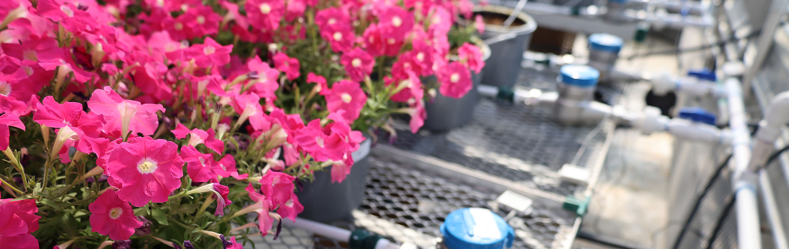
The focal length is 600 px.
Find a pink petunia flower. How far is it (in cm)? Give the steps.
Pixel: (145, 169)
Endpoints: (107, 172), (181, 168)
Apparent size = √((181 - 107)² + (172 - 168)²) = 74 px
True size ≈ 7.0 cm
Depth = focal length × true size / apparent size = 600 × 7.0 / 74 = 56.8 cm
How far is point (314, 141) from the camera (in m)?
0.700
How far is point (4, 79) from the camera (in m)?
0.645
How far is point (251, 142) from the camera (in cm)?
73.6
